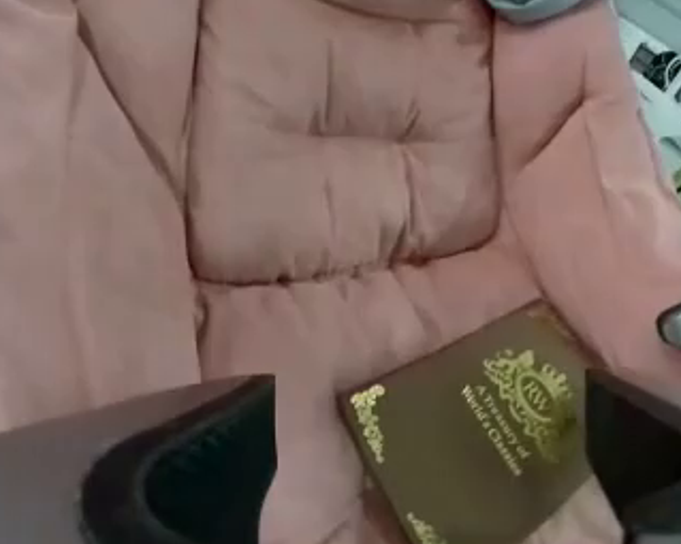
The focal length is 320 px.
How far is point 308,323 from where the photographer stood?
29.1 cm

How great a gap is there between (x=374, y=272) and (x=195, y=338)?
7.48 inches

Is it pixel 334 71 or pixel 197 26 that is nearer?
pixel 197 26

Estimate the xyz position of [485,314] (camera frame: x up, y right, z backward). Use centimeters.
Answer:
(-5.1, 15.4, -32.8)

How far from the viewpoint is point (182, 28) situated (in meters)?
0.216

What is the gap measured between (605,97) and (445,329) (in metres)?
0.338

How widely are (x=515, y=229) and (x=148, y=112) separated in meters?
0.400

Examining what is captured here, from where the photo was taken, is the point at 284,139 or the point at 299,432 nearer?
the point at 299,432

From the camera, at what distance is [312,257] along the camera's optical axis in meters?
0.321

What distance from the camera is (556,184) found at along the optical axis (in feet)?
1.008

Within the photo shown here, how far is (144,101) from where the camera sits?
0.205 metres

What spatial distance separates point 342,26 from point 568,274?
0.370 m

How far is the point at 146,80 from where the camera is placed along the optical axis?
0.658 ft

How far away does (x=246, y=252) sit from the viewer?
290 millimetres

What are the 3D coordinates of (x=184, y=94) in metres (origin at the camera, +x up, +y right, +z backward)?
(0.137, -0.135, -0.241)

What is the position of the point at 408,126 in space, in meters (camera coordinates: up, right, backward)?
(0.166, 0.073, -0.338)

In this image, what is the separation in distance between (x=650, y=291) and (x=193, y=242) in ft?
1.366

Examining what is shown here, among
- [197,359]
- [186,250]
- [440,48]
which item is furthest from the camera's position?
[440,48]

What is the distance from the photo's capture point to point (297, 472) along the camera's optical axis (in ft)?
0.699

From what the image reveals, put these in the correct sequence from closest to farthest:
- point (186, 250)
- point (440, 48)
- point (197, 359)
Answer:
1. point (197, 359)
2. point (186, 250)
3. point (440, 48)

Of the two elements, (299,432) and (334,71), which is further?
(334,71)

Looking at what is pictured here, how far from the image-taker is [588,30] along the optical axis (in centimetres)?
24.2
